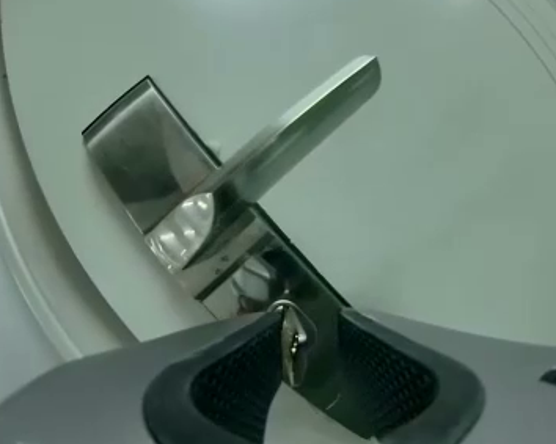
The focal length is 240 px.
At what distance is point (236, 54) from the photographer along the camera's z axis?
158mm

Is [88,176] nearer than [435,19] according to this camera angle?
Yes

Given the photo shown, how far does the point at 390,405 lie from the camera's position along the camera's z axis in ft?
0.219

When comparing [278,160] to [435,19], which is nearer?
[278,160]

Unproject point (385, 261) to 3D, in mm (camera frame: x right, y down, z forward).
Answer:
(76, 29, 159)

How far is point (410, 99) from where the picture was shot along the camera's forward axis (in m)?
0.163

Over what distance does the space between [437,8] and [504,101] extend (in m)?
0.137

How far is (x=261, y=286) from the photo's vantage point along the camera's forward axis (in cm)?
14.3

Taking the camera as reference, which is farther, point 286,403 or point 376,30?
point 376,30

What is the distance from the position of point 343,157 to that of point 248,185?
0.092 m

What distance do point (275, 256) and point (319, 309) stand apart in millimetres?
44

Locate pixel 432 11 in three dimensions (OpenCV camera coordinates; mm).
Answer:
(170, -237, 171)

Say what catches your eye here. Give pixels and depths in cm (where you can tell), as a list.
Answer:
- steel lock plate (139, 157): 14.3 cm
- handle (296, 134): 9.4 cm
- key (292, 341)
- white door (479, 63): 17.1 cm

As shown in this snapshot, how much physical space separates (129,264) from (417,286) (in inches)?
7.94

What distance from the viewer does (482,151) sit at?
16.6cm

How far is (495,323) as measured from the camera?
16.1 cm

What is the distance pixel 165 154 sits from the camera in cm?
14.5

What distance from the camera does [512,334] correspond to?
161 millimetres
